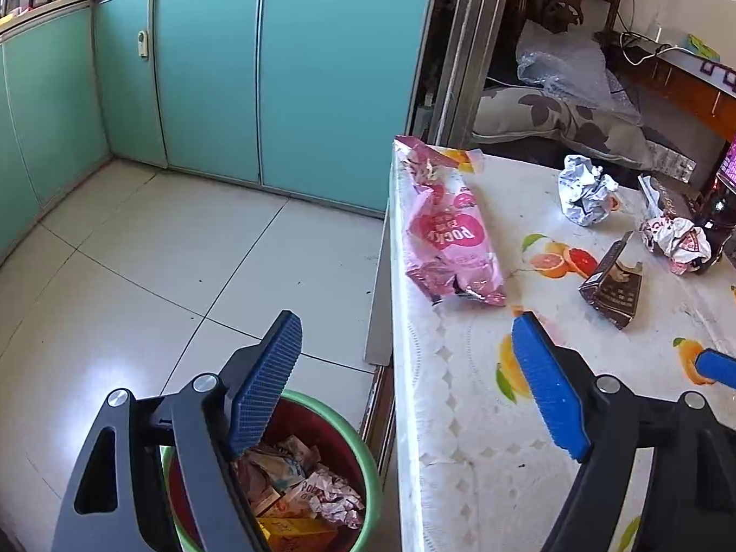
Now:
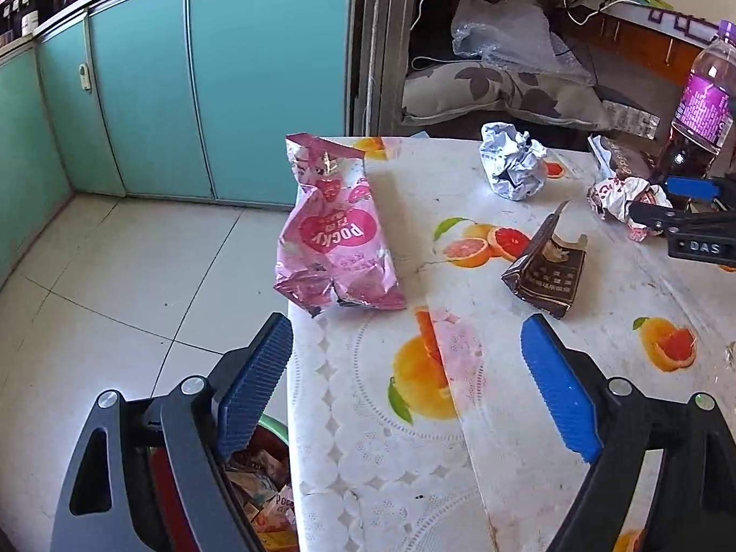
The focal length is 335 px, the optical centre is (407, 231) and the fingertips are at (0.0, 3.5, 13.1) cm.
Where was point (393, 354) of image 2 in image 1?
[498, 343]
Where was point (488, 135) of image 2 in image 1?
[570, 165]
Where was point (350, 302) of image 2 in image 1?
[469, 294]
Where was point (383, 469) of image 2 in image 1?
[494, 441]
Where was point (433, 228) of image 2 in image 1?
[520, 240]
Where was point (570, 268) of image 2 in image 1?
[631, 288]
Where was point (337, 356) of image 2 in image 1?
[453, 342]
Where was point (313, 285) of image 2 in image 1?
[439, 276]
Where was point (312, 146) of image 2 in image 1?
[418, 150]
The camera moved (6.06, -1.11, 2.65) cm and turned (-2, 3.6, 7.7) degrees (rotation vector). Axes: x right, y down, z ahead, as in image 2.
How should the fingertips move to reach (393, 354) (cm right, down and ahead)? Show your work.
In image 1: (498, 343)
Lens distortion: too large to triangulate
Estimated depth: about 17.4 cm
Right of the camera: about -0.8 cm
Down from the camera: about 6.7 cm
Offset = (right, down, depth) - fingertips = (-0.8, 6.7, 17.4) - (0.0, 3.5, 13.1) = (-0.8, 3.2, 4.3) cm
Between the fingers? no
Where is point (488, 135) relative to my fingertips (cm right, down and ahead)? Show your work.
In image 1: (570, 165)
Lens distortion: too large to triangulate
Estimated depth: about 27.6 cm
Right of the camera: about 7.0 cm
Down from the camera: about -8.3 cm
Offset = (right, down, depth) - fingertips = (7.0, -8.3, 27.6) - (0.0, 3.5, 13.1) = (7.0, -11.8, 14.5) cm
Between the fingers? no
